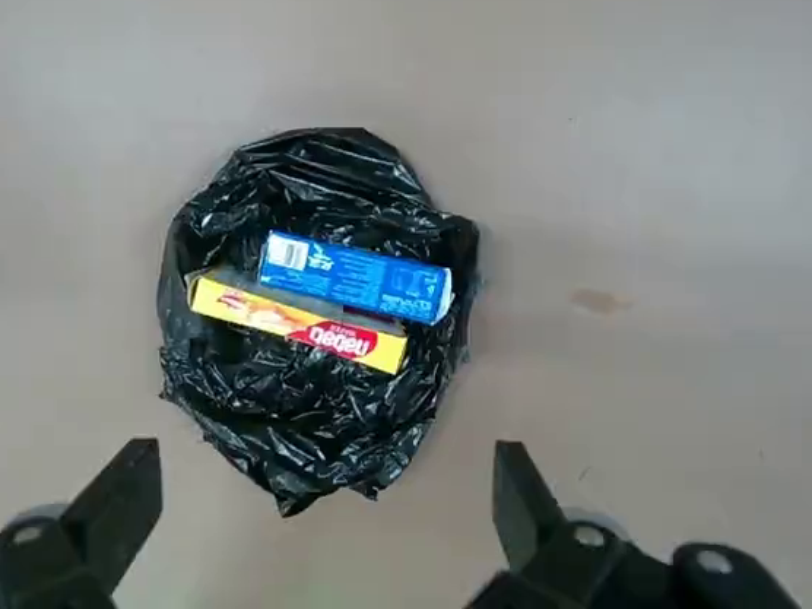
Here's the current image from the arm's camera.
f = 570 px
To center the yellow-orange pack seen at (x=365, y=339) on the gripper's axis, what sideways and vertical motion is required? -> right by 0.3 in, down by 2.4 in
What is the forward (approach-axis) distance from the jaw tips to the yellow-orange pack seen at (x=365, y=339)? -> roughly 14.1 in
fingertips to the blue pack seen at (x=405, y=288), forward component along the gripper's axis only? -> roughly 15.5 in
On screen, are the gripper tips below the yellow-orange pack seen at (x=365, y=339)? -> yes
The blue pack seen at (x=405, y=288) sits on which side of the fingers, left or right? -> right
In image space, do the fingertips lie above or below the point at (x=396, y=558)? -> above
